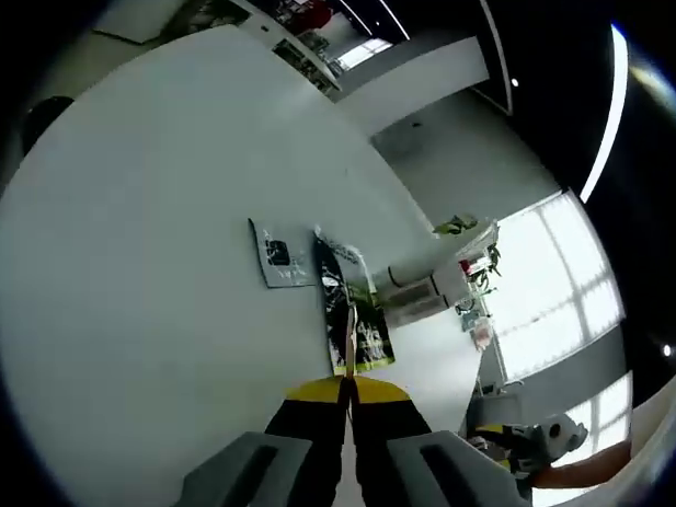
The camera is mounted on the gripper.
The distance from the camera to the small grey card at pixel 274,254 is 189 mm.
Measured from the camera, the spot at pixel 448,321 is 694 mm away.
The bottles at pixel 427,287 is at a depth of 264 mm.
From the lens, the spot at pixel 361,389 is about 90 mm away.
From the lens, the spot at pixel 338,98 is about 2208 mm away.
